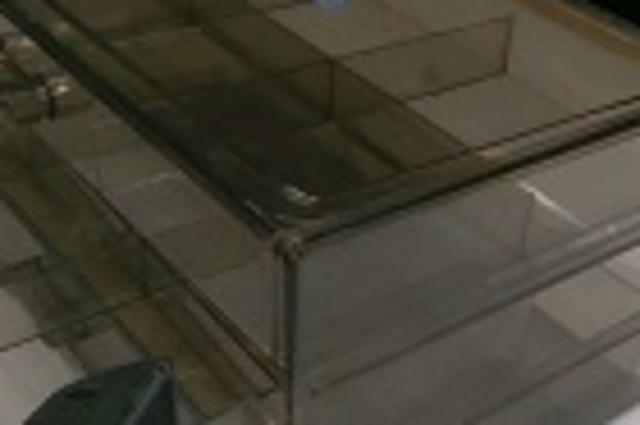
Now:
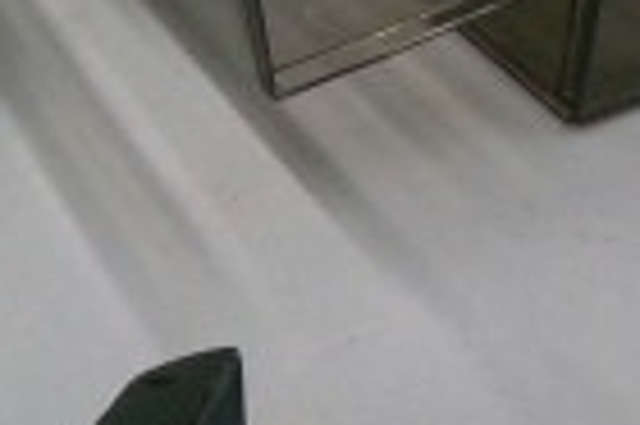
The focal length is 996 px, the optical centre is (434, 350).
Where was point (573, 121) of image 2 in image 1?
out of view
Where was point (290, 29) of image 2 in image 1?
out of view
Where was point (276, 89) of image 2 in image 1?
out of view
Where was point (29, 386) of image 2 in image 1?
out of view
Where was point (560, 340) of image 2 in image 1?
out of view
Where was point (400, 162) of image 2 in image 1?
out of view
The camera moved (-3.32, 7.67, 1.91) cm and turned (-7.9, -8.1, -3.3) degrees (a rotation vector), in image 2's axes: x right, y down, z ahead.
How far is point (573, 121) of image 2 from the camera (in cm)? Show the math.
Same point in image 1: out of view, so can't triangulate
Depth by eye ≈ 21.9 cm
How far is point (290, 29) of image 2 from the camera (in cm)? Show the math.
Same point in image 1: out of view, so can't triangulate
Depth by eye ≈ 16.4 cm
